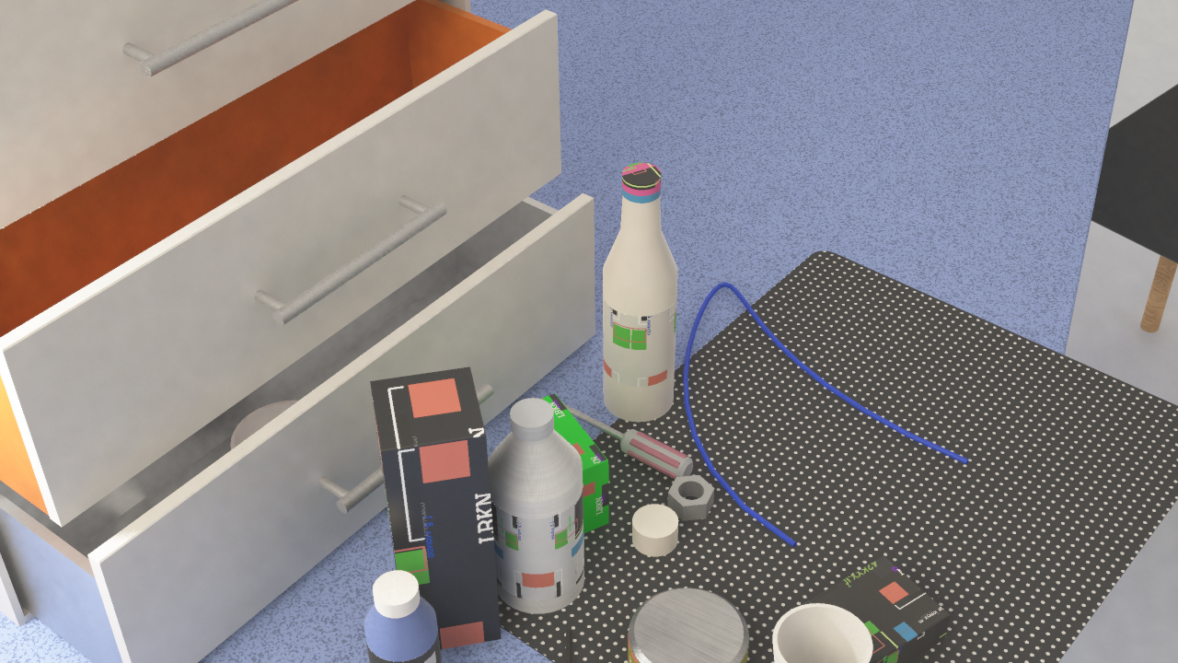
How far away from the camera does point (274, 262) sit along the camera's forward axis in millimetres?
1042

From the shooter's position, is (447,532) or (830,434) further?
(830,434)

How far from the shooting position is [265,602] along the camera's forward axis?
44.53 inches

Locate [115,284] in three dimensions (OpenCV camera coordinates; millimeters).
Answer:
(-289, -28, 935)

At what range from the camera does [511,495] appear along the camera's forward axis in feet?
3.48

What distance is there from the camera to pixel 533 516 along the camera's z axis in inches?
41.97

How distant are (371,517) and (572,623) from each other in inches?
7.38

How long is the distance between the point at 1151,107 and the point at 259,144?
132.2 cm

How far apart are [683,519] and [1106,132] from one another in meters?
0.73

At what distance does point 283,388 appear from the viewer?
1.30m

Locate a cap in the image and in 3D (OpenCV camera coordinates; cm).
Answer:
(654, 529), at (5.0, 15.1, 116.8)

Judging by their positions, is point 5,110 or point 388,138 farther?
point 388,138

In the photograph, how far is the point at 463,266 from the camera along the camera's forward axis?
142.6cm

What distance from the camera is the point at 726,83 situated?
1.71m

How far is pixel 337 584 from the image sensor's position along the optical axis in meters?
1.16

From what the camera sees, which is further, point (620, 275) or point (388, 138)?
point (620, 275)

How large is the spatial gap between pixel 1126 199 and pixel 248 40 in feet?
3.99

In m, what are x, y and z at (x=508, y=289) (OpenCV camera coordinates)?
(-0.064, -0.034, 1.225)
